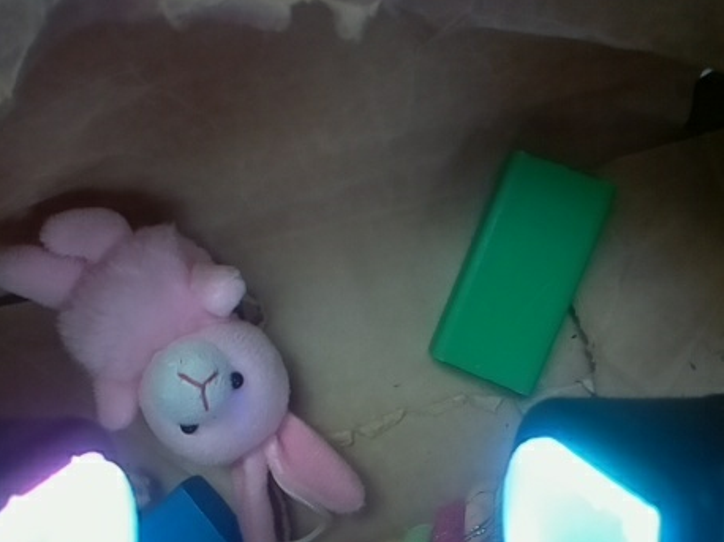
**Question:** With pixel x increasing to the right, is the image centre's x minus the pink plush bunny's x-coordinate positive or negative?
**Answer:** positive

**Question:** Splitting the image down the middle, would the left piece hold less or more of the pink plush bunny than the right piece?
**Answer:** more

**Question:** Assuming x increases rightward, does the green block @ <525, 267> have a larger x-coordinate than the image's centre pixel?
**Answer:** yes

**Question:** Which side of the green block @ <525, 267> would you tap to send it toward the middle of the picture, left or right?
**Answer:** right

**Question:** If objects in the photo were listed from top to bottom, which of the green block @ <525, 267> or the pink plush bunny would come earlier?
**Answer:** the green block

